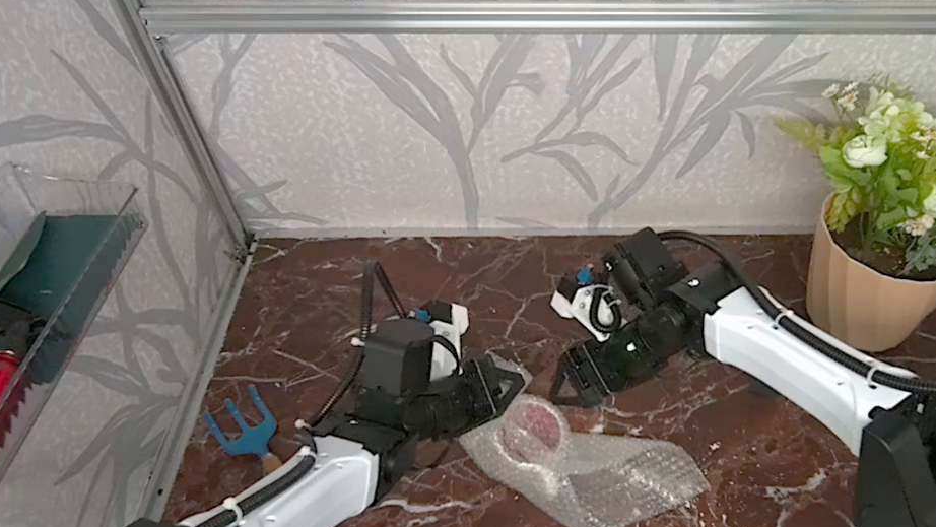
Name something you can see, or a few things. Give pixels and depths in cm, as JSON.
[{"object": "green trowel", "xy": [52, 284], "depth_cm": 73.7}]
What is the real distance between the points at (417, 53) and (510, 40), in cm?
12.8
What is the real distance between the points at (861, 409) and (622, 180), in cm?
71.3
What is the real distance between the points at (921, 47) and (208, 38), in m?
0.964
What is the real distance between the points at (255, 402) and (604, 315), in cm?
52.3
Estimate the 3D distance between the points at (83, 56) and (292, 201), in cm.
38.0
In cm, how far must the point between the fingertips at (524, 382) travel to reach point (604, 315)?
13.1
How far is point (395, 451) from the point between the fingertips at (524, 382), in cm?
24.2
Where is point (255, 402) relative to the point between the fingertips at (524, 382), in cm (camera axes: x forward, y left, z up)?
14.7, 37.7, -4.4
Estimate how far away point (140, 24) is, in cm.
94.6
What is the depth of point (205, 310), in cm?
118.2
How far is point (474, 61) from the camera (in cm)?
103.5
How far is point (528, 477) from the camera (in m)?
0.885
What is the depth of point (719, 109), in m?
1.097
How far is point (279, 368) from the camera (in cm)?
107.3
